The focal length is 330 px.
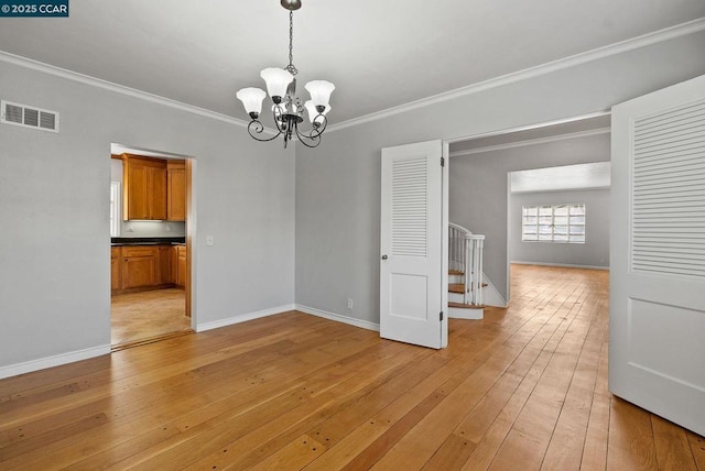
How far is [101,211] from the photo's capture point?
11.1 ft

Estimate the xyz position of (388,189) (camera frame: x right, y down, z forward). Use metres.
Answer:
(0.42, -0.53, 3.89)

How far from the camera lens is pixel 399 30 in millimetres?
2410

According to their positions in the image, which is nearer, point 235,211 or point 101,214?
point 101,214

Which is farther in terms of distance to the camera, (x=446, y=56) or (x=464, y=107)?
(x=464, y=107)

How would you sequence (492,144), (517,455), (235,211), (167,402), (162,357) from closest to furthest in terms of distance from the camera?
(517,455) → (167,402) → (162,357) → (235,211) → (492,144)

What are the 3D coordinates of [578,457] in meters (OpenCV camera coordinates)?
(1.29, 1.27, 1.91)

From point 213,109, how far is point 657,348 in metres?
4.79

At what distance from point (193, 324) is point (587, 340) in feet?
15.6

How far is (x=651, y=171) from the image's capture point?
2.34m

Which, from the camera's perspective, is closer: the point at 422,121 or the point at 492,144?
the point at 422,121

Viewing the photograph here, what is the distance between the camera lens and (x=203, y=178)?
415 cm

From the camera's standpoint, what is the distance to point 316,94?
2318mm

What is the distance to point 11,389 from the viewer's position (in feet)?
8.73

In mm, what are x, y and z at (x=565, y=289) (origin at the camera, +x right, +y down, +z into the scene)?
(4562, 1167, 7148)

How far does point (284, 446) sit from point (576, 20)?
132 inches

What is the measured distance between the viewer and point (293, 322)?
4539mm

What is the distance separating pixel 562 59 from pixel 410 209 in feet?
6.16

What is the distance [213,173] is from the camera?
167 inches

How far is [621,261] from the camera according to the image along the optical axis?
251 centimetres

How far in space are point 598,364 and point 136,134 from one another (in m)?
5.22

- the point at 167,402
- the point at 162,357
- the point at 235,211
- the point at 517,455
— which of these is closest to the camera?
the point at 517,455

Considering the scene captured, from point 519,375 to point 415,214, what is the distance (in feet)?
5.99
